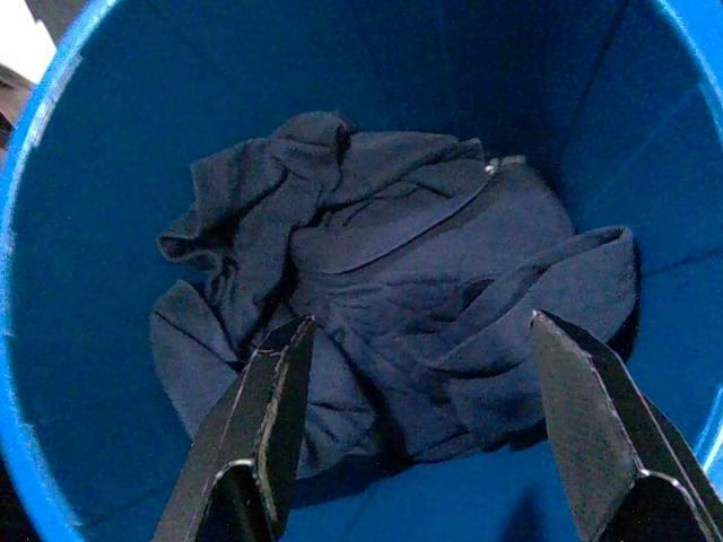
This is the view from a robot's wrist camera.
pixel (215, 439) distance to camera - 72 mm
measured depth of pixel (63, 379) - 202 mm
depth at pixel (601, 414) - 78 mm
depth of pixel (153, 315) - 263 mm
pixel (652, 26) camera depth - 148 mm
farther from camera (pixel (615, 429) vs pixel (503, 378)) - Pixel (503, 378)
